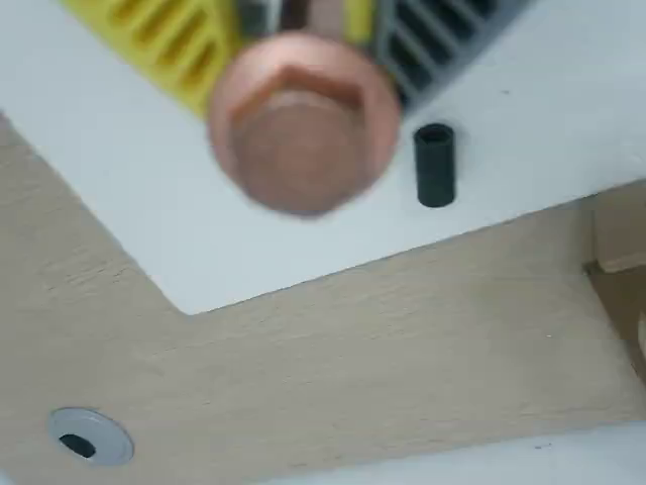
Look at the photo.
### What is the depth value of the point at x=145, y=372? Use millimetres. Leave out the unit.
376

